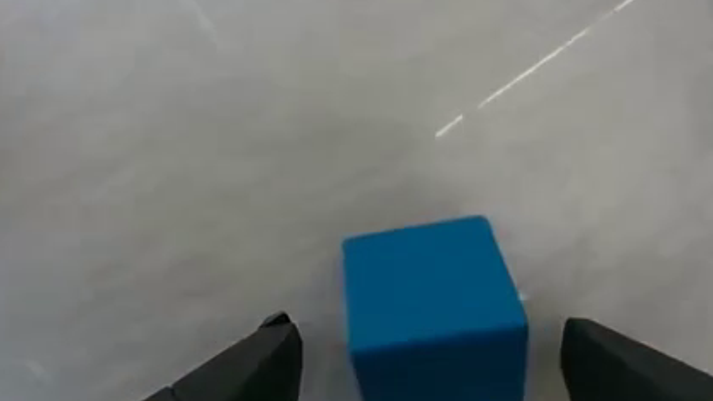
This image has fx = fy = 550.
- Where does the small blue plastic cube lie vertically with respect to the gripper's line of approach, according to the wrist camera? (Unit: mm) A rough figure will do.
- 8 mm up
